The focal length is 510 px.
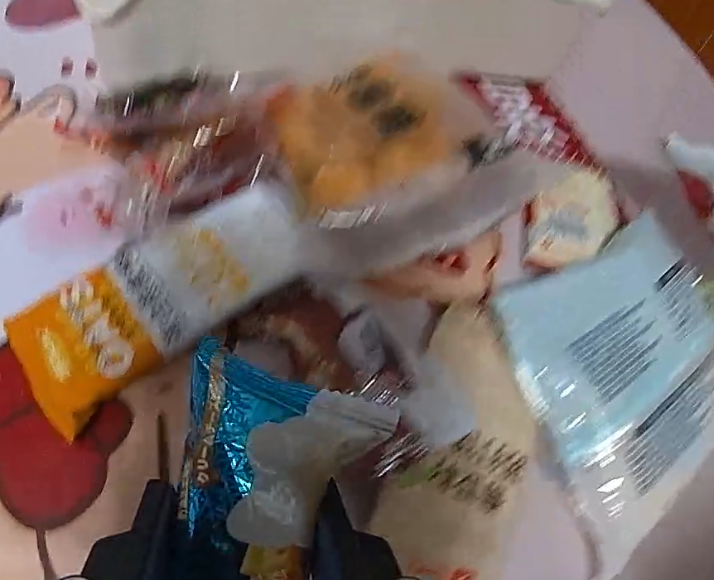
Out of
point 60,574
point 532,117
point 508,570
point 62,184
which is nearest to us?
point 60,574

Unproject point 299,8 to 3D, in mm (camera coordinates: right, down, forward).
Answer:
(-19, -135, 216)

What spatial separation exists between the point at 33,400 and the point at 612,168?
1.181 feet

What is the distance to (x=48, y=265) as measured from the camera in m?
0.177

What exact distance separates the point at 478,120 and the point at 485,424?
11.1 cm

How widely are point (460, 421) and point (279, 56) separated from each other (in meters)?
0.193

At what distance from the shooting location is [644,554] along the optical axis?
0.646ft

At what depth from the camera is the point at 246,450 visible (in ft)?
0.332

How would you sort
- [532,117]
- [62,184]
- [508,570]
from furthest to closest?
[532,117] → [62,184] → [508,570]

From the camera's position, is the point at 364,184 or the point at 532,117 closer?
the point at 364,184

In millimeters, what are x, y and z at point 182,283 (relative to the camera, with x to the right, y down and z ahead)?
(-60, -3, 169)

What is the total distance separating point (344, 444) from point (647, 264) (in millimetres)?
196

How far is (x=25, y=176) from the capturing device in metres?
0.193

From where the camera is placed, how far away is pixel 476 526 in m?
0.166

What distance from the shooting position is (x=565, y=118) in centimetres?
32.4

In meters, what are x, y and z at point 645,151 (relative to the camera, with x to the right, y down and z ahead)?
(0.233, -0.114, 0.347)

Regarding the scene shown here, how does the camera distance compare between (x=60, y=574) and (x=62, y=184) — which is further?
(x=62, y=184)

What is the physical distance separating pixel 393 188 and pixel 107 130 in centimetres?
11.2

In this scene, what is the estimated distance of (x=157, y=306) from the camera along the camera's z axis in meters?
0.162

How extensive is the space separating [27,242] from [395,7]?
20.9 centimetres

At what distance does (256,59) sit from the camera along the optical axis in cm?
23.8

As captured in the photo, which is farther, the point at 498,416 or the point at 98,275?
the point at 498,416

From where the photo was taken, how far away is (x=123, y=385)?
0.150 m
